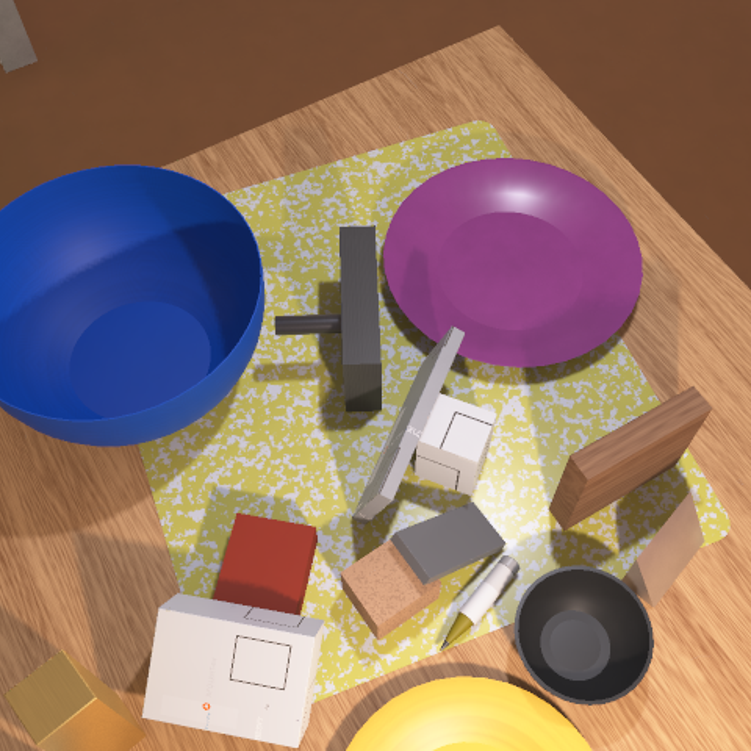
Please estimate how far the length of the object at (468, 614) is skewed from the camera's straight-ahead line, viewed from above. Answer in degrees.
41 degrees
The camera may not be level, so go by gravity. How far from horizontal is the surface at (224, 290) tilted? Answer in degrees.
49 degrees
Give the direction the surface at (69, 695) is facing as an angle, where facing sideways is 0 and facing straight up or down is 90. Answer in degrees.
90 degrees
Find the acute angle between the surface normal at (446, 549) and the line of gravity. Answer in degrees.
33 degrees
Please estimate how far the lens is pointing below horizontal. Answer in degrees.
60 degrees
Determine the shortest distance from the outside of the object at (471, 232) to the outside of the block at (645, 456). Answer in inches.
4 in
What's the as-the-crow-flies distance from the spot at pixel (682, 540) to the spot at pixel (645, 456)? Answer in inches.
3 in
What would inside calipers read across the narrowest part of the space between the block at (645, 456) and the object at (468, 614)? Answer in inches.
2 in
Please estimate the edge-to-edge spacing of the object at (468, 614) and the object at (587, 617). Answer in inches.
1 in
